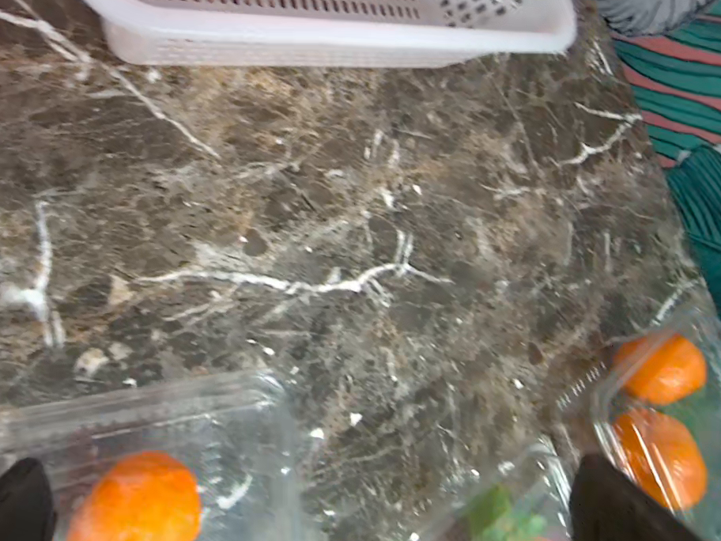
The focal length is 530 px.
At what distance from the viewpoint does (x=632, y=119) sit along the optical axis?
60.6 cm

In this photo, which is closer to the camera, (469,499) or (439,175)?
(469,499)

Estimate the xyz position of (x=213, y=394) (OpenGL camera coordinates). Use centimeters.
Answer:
(-8.3, -6.3, -30.2)

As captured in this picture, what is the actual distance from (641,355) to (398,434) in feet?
0.651

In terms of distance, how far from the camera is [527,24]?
0.393m

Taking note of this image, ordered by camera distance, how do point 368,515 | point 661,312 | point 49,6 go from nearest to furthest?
point 49,6, point 368,515, point 661,312

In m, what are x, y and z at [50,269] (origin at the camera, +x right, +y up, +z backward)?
(-0.160, 0.001, -0.262)

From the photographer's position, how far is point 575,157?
53.4cm

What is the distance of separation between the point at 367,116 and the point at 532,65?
22.3cm

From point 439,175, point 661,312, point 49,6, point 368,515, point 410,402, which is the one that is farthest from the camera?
point 661,312

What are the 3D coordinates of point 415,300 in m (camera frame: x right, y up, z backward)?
(0.037, -0.017, -0.393)

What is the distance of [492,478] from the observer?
37.7 centimetres

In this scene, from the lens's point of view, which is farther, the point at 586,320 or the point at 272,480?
the point at 586,320

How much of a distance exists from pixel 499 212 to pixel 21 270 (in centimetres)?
35.3

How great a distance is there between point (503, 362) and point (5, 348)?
13.08 inches

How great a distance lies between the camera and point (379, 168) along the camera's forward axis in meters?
0.395

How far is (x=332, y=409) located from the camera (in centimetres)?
34.3

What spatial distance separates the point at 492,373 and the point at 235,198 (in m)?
0.228

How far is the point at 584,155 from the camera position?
1.782ft

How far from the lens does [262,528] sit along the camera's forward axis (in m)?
0.308

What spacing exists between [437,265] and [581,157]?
229mm

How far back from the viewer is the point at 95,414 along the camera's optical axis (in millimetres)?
267

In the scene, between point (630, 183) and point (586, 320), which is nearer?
point (586, 320)
